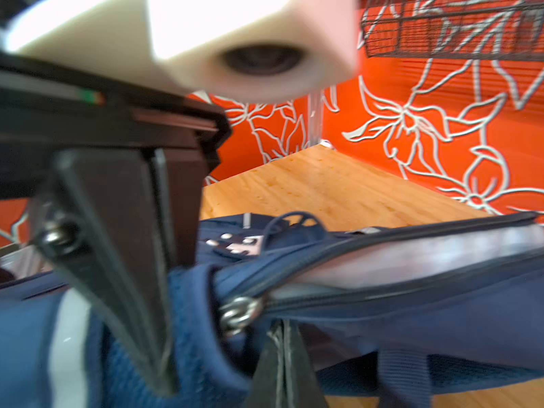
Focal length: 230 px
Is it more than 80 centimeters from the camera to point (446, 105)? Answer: nope
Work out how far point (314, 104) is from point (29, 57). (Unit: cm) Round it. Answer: ~80 centimeters
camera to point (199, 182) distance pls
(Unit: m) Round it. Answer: ~0.10 meters
